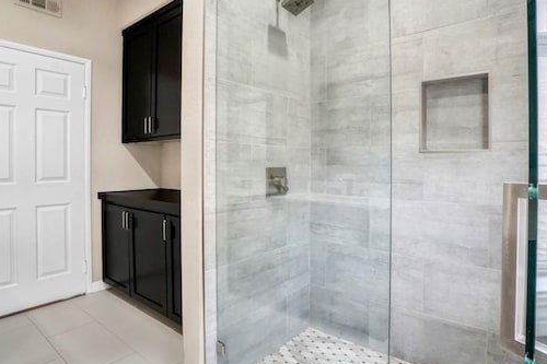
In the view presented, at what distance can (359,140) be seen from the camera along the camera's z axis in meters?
1.71

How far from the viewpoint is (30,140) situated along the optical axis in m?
2.56

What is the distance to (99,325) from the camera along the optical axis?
2378 millimetres

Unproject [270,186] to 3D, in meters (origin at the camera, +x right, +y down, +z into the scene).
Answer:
(-0.01, 0.02, 1.79)

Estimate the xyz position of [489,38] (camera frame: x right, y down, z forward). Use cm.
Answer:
(108, -72, 143)

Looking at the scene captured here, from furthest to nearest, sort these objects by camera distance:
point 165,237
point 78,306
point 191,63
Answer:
point 78,306
point 165,237
point 191,63

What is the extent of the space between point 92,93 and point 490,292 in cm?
327

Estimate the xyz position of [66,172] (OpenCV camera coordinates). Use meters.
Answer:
(-1.71, -0.09, 2.75)

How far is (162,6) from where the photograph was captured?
2.52m

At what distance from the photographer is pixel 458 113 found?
1.59 metres

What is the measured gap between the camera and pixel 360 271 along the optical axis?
178cm

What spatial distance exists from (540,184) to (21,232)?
3.17 meters

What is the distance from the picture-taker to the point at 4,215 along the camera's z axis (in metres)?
2.50

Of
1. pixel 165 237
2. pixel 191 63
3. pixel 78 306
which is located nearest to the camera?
pixel 191 63

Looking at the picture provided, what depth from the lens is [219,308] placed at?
163cm

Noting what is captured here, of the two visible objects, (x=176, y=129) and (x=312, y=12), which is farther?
(x=176, y=129)

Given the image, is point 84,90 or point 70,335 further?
point 84,90

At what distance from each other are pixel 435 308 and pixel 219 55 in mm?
1783

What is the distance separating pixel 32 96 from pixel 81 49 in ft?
1.86

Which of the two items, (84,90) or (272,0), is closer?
(272,0)

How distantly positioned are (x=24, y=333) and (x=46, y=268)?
0.56 m

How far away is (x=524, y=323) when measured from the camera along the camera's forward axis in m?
0.59

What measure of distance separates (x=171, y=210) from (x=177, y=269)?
1.29 feet
